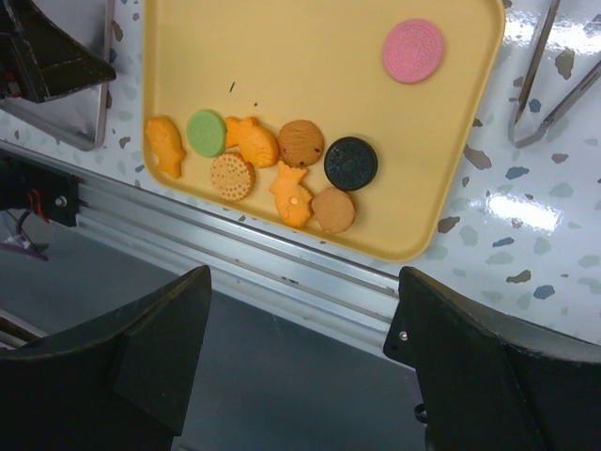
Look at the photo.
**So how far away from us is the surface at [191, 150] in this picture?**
14.9 inches

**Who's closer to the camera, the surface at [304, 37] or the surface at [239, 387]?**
The surface at [304, 37]

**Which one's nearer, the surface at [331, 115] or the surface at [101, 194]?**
The surface at [331, 115]

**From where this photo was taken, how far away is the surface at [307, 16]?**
11.8 inches

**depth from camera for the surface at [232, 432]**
19.5 inches

